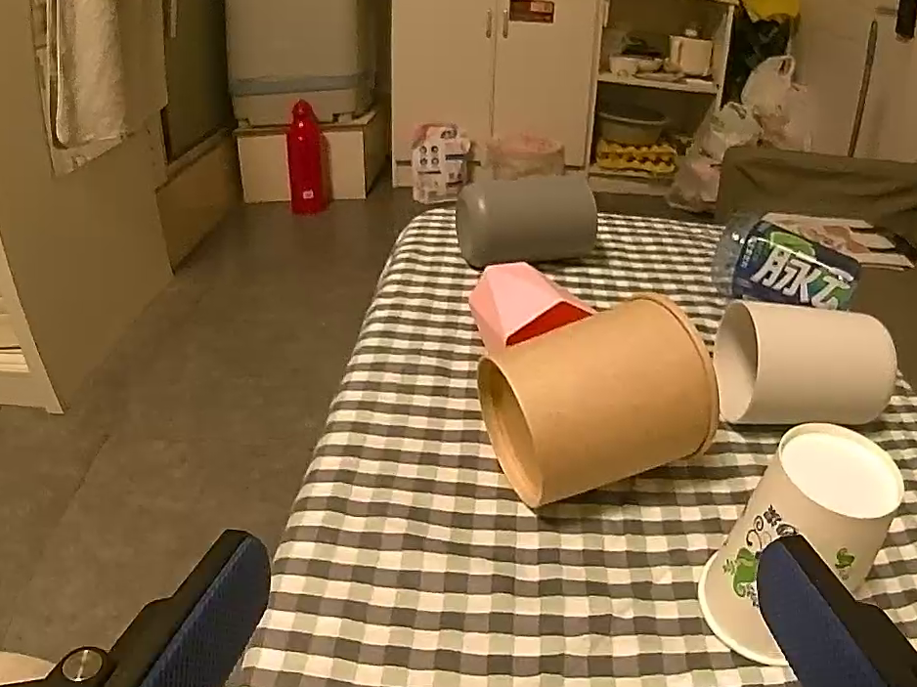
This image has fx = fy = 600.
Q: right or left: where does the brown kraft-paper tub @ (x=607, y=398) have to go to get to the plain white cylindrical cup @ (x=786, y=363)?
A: Right.
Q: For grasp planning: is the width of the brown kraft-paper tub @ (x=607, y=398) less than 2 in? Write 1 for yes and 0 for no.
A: 0
